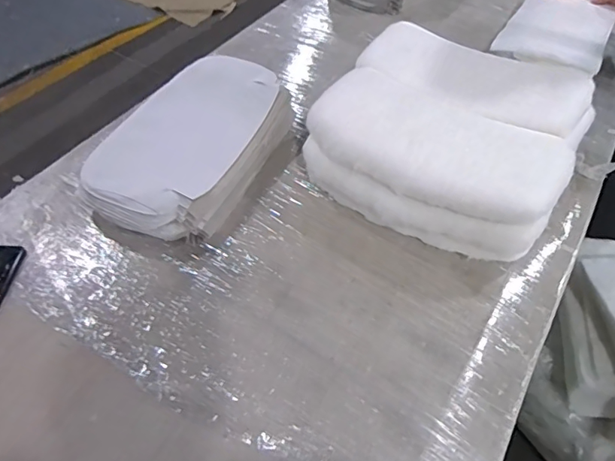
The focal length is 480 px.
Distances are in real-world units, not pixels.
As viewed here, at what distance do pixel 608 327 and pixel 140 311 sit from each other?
3.485 ft

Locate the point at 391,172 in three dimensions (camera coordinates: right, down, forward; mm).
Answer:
(149, -103, 838)

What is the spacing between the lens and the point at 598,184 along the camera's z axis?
1.007 meters

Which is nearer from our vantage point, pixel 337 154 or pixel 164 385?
pixel 164 385

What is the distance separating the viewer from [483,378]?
77.1cm

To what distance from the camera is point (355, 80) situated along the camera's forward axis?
959mm

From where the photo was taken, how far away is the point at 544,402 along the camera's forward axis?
1234 mm

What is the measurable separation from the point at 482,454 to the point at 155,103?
34.55 inches

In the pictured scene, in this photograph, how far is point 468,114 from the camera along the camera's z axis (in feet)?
2.923

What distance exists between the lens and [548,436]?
125.1 cm

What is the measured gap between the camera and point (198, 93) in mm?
1005

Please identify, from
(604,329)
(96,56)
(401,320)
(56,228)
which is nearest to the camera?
(401,320)

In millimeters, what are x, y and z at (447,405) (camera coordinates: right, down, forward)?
(221, 275, 748)

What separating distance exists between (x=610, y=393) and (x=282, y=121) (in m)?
1.002

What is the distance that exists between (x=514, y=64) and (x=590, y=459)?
0.948 meters

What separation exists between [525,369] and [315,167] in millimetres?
511

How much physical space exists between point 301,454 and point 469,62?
80.1 cm

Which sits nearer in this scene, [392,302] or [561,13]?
[392,302]

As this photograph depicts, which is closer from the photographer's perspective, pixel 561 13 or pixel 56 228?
pixel 56 228

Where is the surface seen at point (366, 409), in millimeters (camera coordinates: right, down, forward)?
(89, 270, 720)

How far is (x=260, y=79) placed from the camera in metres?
1.037

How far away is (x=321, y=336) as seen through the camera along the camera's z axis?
790mm

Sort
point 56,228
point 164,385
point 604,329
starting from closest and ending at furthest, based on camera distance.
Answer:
point 164,385
point 56,228
point 604,329
